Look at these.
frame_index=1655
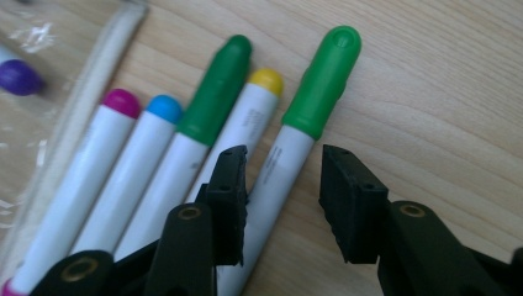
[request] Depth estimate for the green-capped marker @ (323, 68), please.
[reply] About 10.7 cm.
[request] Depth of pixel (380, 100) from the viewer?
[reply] About 11.7 cm.
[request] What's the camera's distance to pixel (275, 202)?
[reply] About 10.4 cm.
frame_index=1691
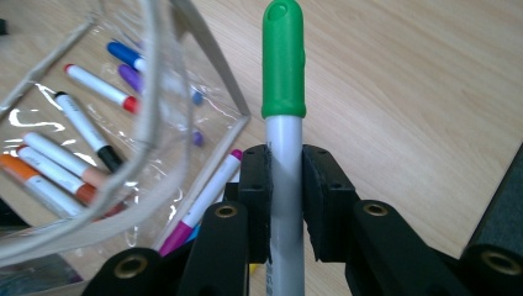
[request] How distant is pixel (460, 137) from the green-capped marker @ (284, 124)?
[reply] About 28.2 cm.
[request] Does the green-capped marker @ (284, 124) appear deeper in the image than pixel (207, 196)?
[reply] No.
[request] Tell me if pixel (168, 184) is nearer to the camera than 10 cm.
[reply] No.
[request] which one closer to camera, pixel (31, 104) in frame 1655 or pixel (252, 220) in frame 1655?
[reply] Pixel (252, 220) in frame 1655.
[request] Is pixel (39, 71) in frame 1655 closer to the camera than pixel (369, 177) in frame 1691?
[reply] Yes.
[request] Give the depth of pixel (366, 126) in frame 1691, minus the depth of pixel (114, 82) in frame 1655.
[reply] 17.3 cm.
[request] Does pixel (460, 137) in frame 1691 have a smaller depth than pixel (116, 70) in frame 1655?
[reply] No.
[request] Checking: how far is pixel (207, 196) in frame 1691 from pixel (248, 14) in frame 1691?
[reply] About 23.5 cm.
